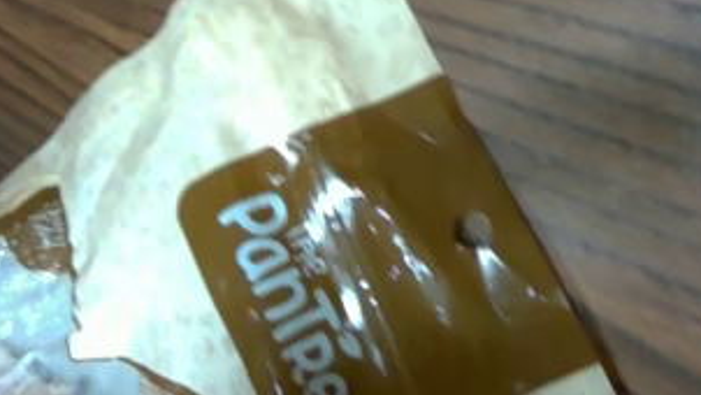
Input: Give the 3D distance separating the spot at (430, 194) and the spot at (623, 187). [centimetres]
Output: 3.9 cm
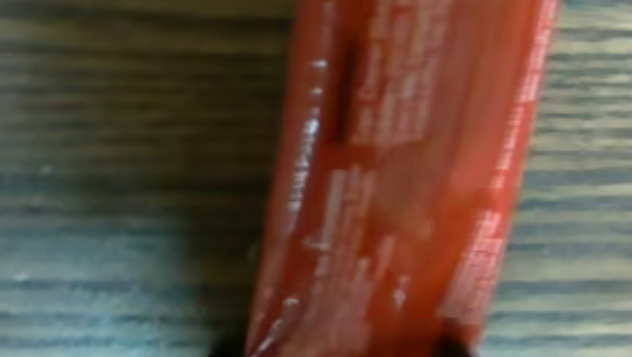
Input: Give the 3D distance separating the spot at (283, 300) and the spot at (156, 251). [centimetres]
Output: 1.7 cm
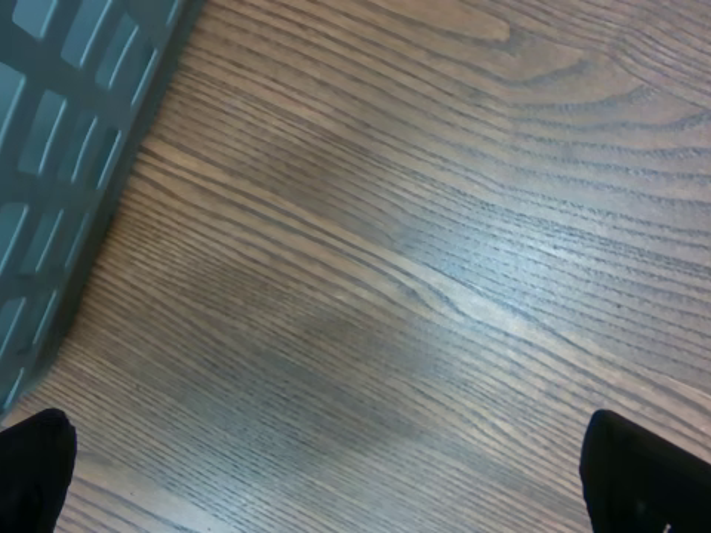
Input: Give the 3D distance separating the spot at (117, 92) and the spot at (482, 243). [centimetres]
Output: 17.2 cm
